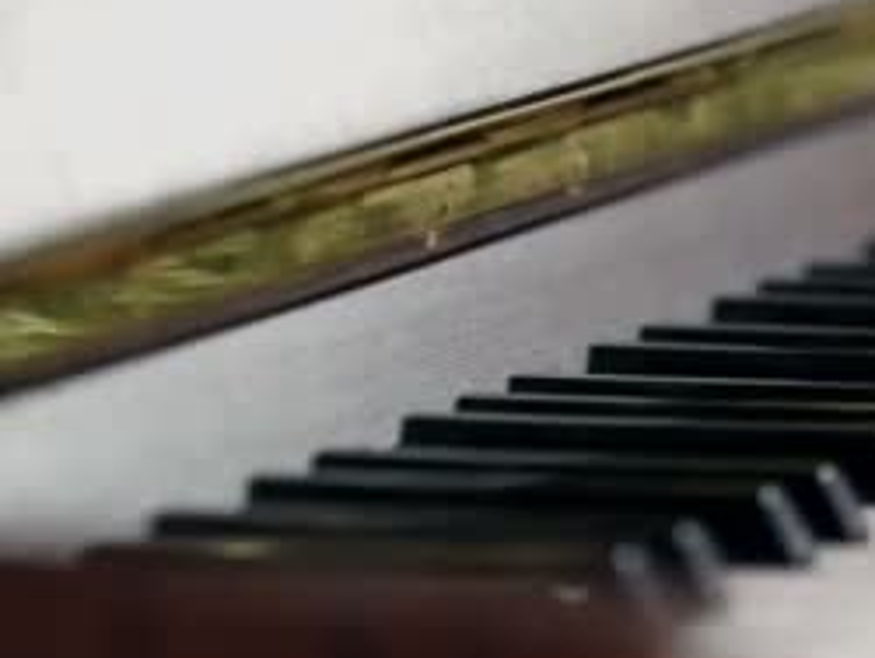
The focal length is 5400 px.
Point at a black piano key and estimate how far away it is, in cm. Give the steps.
Position in the image: (453, 565)
Opposite edges: (89, 551), (719, 572)
Apparent span = √((719 - 89)² + (572 - 551)²) = 630 px
Real span ≈ 9.2 cm
Depth = focal length · real span / apparent span = 5400 · 9.2 / 630 = 78.9 cm
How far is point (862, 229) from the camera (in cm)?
101.8
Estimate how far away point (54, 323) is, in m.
0.83
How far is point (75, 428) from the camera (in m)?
0.83
